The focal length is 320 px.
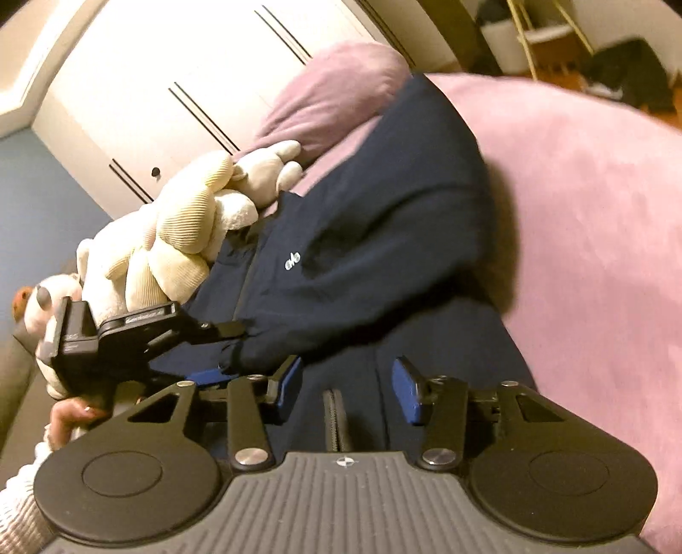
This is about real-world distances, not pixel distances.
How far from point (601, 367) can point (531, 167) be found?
0.202 m

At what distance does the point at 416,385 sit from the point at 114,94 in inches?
106.28

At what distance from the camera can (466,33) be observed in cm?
211.5

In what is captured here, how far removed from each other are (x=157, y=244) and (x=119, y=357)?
56.9cm

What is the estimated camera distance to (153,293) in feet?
2.335

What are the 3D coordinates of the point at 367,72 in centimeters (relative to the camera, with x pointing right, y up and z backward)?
(5.2, 54.9, -66.4)

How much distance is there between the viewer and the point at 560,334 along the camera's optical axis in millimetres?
134

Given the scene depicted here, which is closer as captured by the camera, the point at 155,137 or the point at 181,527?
the point at 181,527

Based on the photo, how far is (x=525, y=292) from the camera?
0.551ft

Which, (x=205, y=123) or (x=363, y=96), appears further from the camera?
(x=205, y=123)

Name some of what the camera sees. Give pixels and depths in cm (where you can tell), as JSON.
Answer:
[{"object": "purple pillow", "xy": [336, 94], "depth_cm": 69.1}, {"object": "cuff", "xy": [245, 347]}]

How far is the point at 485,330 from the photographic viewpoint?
154mm

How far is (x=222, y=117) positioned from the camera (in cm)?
183.6

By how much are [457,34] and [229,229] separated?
10.537 ft

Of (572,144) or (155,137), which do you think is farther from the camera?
(155,137)

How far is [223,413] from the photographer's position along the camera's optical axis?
0.085 m

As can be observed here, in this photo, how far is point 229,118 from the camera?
6.061 feet

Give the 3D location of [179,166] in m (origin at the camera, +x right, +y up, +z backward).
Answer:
(-1.245, 0.922, -2.006)
